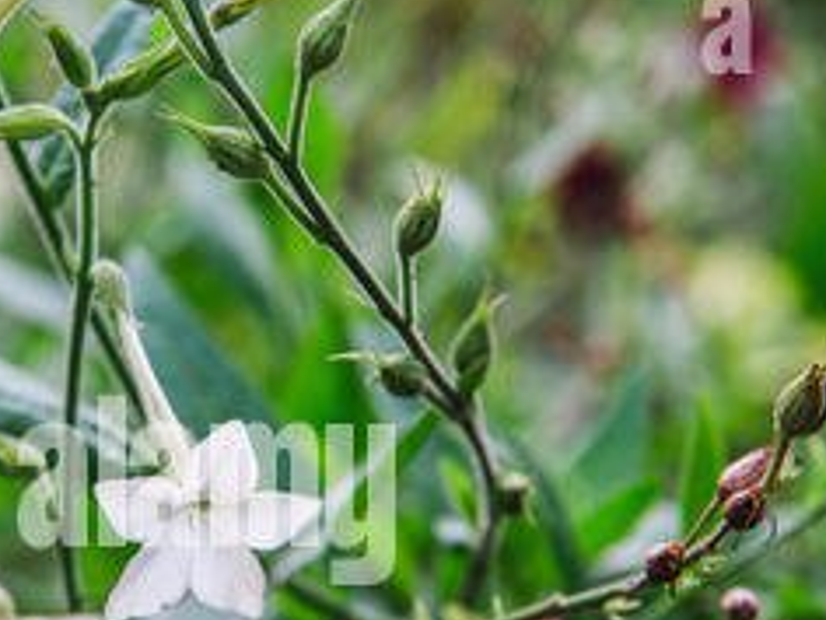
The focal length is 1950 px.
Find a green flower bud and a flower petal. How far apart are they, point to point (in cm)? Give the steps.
Green flower bud: pixel (225, 148), depth ~ 40.4 cm
Flower petal: pixel (152, 583), depth ~ 39.5 cm
Gap across the image ~ 9.1 cm
Depth gap = 40.4 - 39.5 = 0.9 cm
Distance = sqrt(gap across the image**2 + depth gap**2) = sqrt(9.1**2 + 0.9**2) = 9.1 cm
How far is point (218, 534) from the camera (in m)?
0.396
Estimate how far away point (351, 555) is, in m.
0.533
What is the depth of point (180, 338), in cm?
57.2
